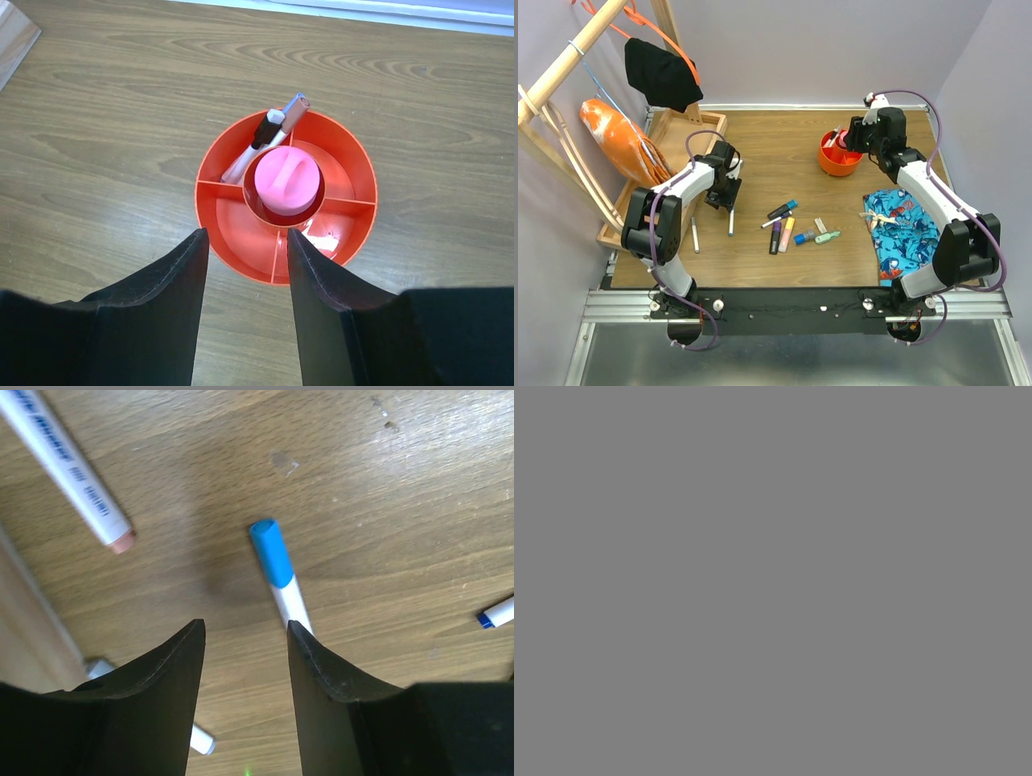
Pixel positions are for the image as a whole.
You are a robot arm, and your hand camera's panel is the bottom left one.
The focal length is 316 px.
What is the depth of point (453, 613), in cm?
17.5
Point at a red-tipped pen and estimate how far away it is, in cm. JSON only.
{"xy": [73, 470], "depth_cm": 11.7}
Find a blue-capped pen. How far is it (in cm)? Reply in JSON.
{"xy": [273, 555], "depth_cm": 14.0}
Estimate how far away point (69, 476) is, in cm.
11.7
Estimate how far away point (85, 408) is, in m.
0.112
